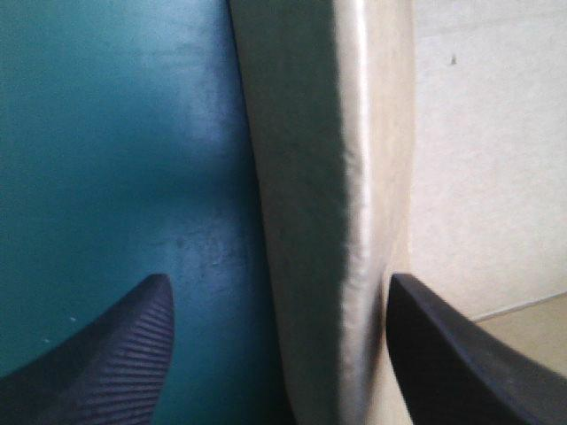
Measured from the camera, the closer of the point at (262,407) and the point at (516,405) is the point at (516,405).
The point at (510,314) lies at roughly 9 inches from the camera.
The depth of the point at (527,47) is 8 inches.
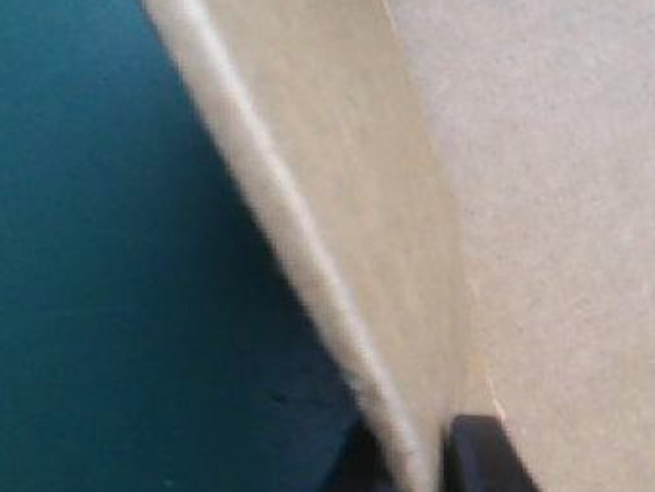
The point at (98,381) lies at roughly 9 inches from the camera.
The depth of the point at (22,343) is 9 inches.
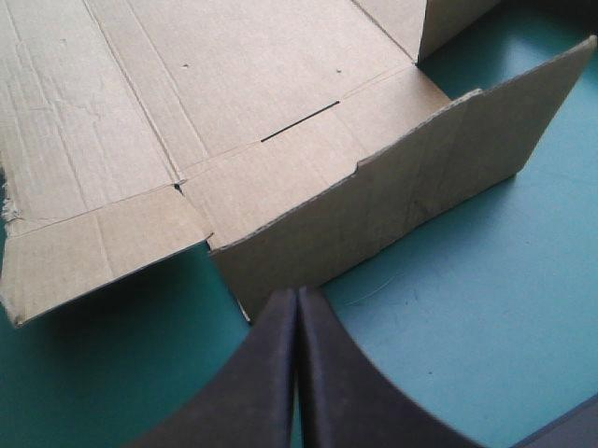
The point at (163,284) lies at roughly 10 inches from the camera.
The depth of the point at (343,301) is 10 inches.
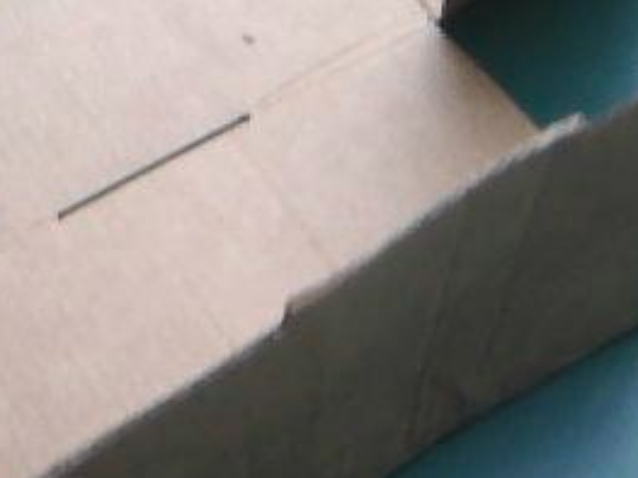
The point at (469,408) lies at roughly 11 inches from the camera.
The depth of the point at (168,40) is 13 inches.
